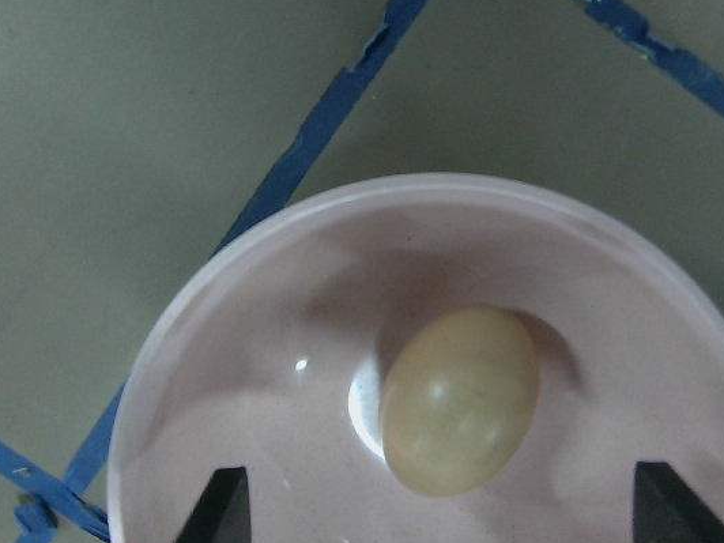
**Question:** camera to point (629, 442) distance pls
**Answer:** Approx. 0.179 m

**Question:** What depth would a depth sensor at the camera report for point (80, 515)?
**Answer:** Approx. 0.223 m

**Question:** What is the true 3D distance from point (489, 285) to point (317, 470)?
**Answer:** Approx. 0.080 m

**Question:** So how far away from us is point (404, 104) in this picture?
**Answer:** Approx. 0.199 m

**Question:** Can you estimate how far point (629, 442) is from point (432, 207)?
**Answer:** Approx. 0.092 m

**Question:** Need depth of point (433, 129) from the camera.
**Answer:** Approx. 0.200 m

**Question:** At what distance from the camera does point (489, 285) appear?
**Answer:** Approx. 0.189 m

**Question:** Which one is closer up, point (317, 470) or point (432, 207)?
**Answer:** Point (432, 207)

